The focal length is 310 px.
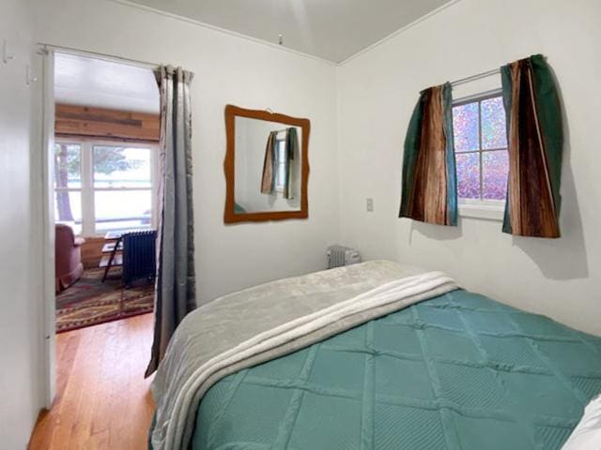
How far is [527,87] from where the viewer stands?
151 centimetres

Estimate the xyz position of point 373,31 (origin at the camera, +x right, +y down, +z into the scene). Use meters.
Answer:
(0.54, -1.44, 2.26)

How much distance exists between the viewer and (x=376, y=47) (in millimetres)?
2451

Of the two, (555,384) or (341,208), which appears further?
(341,208)

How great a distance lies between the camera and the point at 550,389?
2.93 ft

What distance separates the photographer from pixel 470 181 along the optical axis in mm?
1964

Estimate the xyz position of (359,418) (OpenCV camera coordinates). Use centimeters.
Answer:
(15, 49, 77)

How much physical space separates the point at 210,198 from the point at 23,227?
105 centimetres

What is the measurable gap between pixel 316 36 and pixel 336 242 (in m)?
1.73

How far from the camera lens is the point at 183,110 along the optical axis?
1988 mm

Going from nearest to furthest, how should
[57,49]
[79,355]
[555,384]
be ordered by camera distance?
1. [555,384]
2. [57,49]
3. [79,355]

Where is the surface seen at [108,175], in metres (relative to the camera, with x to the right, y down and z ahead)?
(-3.09, -0.79, 4.91)

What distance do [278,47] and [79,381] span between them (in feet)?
9.33

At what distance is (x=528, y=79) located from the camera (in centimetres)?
151

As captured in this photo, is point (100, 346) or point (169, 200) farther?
point (100, 346)

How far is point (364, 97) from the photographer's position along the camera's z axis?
259 centimetres

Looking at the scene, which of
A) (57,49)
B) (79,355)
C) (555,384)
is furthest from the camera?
(79,355)

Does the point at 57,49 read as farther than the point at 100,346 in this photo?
No

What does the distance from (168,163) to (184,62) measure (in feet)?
2.41

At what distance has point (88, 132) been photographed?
4.48 meters

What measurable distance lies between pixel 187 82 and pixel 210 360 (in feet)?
5.84

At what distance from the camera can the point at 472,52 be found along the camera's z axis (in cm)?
181

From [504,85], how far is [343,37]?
1261 mm
